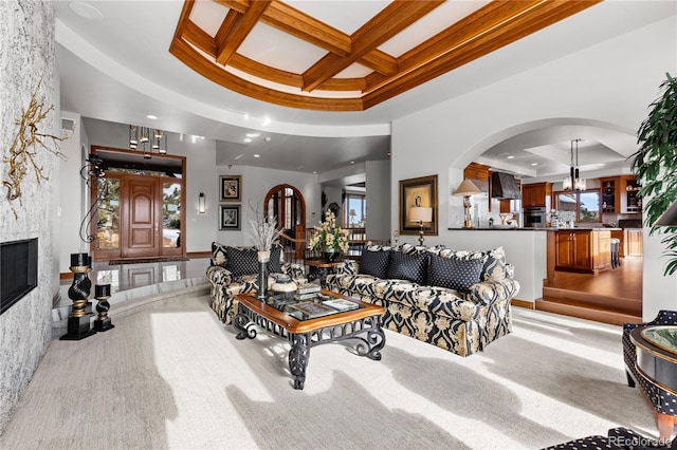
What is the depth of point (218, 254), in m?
4.422
